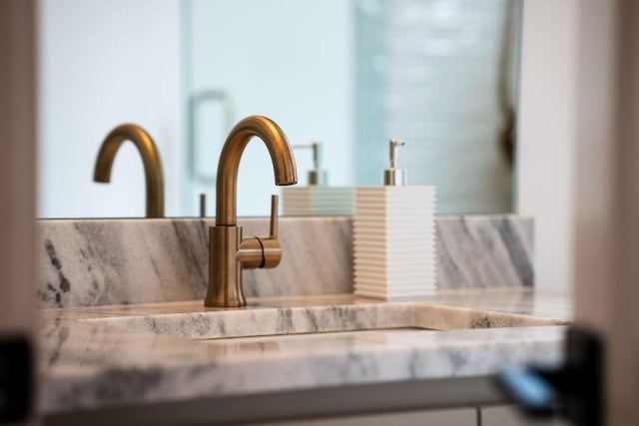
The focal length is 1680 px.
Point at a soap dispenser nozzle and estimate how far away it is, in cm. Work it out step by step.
Position in the image: (394, 170)
Opposite edges: (394, 186), (395, 139)
Apparent size = √((395 - 394)² + (186 - 139)²) = 47 px
Real size ≈ 5.4 cm
Distance from the camera = focal length × real size / apparent size = 1680 × 5.4 / 47 = 193.0 cm
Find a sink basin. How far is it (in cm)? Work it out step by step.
Position in the image: (314, 318)
Opposite edges: (94, 322), (561, 322)
Apparent size = 561 - 94 = 467 px
Real size ≈ 50.2 cm
Distance from the camera = focal length × real size / apparent size = 1680 × 50.2 / 467 = 180.6 cm
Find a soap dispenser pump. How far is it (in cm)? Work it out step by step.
Position in the image: (394, 236)
Opposite edges: (392, 298), (394, 139)
Apparent size = √((394 - 392)² + (298 - 139)²) = 159 px
Real size ≈ 18.4 cm
Distance from the camera = focal length × real size / apparent size = 1680 × 18.4 / 159 = 194.4 cm
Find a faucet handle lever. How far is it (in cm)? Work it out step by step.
Position in the image: (274, 216)
Opposite edges: (274, 194), (274, 237)
Apparent size = 237 - 194 = 43 px
Real size ≈ 4.8 cm
Distance from the camera = focal length × real size / apparent size = 1680 × 4.8 / 43 = 187.5 cm
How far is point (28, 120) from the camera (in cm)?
114.9
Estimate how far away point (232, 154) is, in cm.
182.0
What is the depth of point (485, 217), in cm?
209.1
